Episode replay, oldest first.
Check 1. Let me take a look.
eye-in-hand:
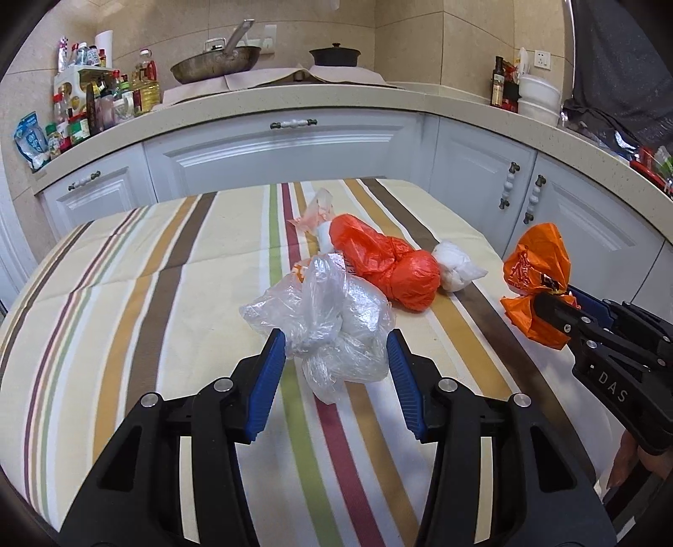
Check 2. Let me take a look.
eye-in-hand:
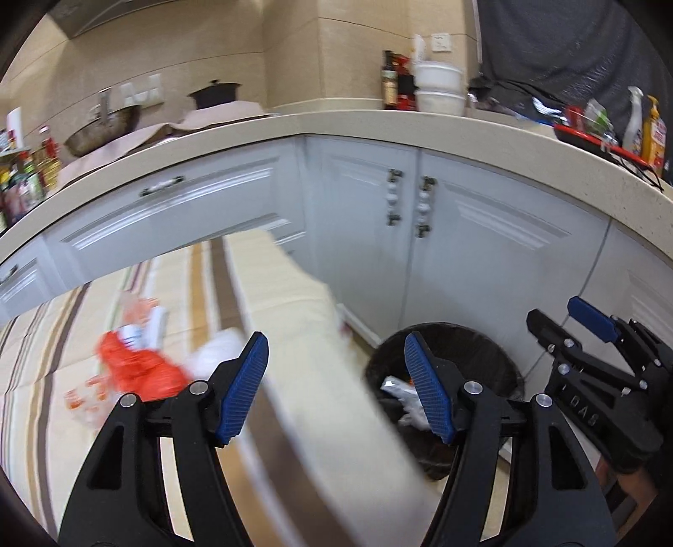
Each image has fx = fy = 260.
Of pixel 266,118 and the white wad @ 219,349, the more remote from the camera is pixel 266,118.
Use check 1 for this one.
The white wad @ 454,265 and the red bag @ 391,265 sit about 2 inches from each other.
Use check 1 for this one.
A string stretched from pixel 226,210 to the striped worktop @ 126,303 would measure 8 inches.
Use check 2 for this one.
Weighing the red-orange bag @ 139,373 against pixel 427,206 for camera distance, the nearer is the red-orange bag @ 139,373.
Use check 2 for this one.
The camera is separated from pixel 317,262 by 37 inches.
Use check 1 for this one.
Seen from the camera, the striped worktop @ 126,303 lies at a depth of 8 inches.
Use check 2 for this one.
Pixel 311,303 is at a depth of 10 inches.
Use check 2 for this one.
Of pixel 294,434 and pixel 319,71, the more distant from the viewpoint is pixel 319,71.
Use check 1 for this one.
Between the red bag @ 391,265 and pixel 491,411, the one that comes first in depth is pixel 491,411.
